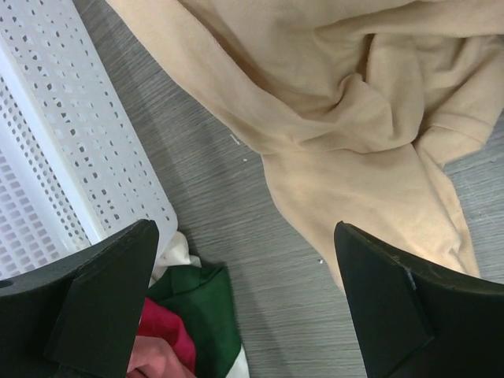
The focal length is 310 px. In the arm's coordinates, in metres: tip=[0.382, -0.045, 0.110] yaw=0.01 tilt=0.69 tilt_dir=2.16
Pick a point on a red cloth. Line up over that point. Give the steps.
Red cloth: pixel (160, 322)
Where the gripper would land: (277, 199)
Gap right in the image ≈ -0.102 m
Gap up in the image ≈ -0.127 m
Image right, in the arm's axes = (cos(yaw), sin(yaw)) = (cos(0.01), sin(0.01)) = (1.000, 0.010)
Image up, in the arm's axes = (-sin(yaw), cos(yaw)) = (-0.010, 1.000)
Move = gap right * image right + gap up * image up = -0.102 * (1.000, 0.010) + (-0.127) * (-0.010, 1.000) = (-0.101, -0.128) m
New position = tip + move = (0.382, -0.045) + (-0.101, -0.128) = (0.281, -0.173) m
Length of the move = sqrt((-0.101)^2 + (-0.128)^2) = 0.163 m
Lined up already (within 0.02 m)? 0.163 >= 0.02, so no
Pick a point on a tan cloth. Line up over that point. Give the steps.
Tan cloth: pixel (357, 96)
Where the gripper would land: (277, 199)
Gap right in the image ≈ 0.041 m
Gap up in the image ≈ 0.062 m
Image right, in the arm's axes = (cos(yaw), sin(yaw)) = (cos(0.01), sin(0.01)) = (1.000, 0.010)
Image up, in the arm's axes = (-sin(yaw), cos(yaw)) = (-0.010, 1.000)
Move = gap right * image right + gap up * image up = 0.041 * (1.000, 0.010) + 0.062 * (-0.010, 1.000) = (0.040, 0.062) m
New position = tip + move = (0.382, -0.045) + (0.040, 0.062) = (0.422, 0.017) m
Length of the move = sqrt(0.040^2 + 0.062^2) = 0.074 m
Lined up already (within 0.02 m)? 0.074 >= 0.02, so no
